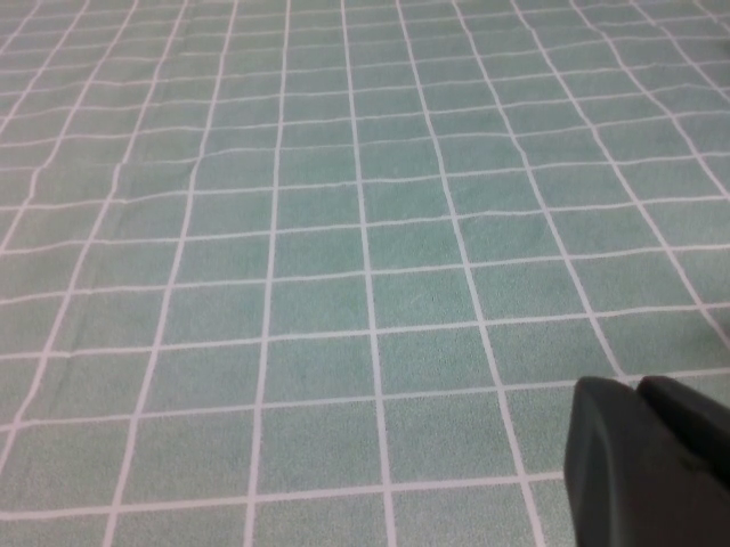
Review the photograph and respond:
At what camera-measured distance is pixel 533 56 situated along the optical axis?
48.5 centimetres

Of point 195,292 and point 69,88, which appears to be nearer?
point 195,292

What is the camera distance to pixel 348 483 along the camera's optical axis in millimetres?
235

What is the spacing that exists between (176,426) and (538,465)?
0.432ft

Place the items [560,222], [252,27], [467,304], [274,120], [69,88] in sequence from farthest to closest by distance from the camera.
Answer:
[252,27]
[69,88]
[274,120]
[560,222]
[467,304]

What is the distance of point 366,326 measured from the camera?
29.2cm

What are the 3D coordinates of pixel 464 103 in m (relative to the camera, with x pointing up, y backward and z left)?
(0.114, -0.439, -0.066)

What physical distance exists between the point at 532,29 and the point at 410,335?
33.6cm

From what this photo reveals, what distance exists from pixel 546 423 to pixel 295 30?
1.347 ft

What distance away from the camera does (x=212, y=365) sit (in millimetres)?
281

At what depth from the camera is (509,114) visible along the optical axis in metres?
0.424

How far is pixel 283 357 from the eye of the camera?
282 mm

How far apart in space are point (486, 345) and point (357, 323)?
55 mm

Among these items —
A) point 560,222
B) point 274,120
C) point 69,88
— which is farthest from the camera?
point 69,88

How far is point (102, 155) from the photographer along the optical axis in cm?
41.7

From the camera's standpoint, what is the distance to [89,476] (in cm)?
24.5

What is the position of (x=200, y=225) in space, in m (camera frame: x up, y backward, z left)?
(0.030, -0.357, 0.083)

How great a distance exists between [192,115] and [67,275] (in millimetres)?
161

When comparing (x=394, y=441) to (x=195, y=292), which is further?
(x=195, y=292)

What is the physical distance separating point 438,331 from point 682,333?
3.80 inches

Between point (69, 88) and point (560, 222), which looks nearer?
point (560, 222)

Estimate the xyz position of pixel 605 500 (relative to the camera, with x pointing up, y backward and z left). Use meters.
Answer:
(-0.029, -0.094, -0.033)

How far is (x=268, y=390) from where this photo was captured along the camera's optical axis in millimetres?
269
